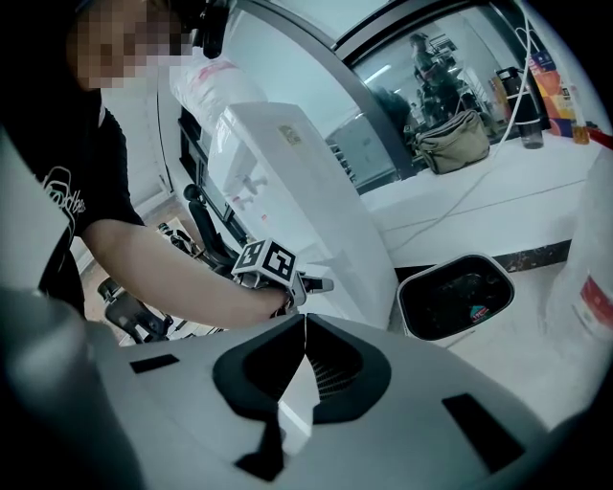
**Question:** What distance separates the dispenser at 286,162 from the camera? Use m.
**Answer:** 0.294 metres

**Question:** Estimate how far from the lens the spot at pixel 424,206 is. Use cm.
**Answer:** 37.4 centimetres

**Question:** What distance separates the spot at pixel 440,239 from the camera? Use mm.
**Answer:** 387 millimetres

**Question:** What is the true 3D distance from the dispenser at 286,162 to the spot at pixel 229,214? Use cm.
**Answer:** 216.9 centimetres

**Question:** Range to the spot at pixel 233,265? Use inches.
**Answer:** 43.5 inches

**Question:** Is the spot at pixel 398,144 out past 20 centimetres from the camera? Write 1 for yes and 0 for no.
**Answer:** 1

